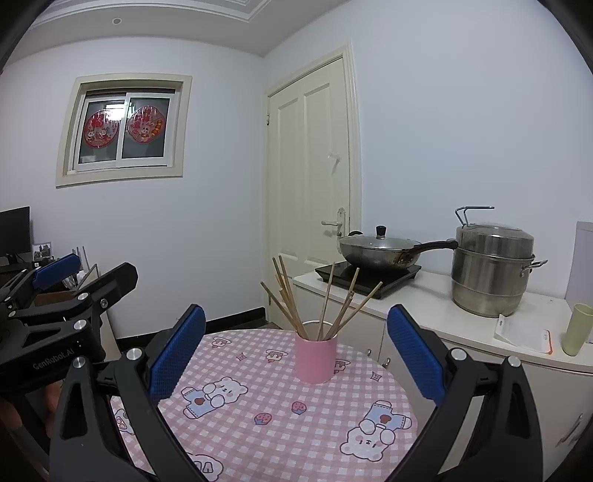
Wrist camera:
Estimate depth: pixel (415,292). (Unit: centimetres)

67.5 cm

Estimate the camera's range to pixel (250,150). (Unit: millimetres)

1799 mm

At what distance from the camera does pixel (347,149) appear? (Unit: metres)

1.175 m

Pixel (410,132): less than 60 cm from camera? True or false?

false

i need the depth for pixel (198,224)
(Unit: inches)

64.0 in

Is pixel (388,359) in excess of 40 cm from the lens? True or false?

true

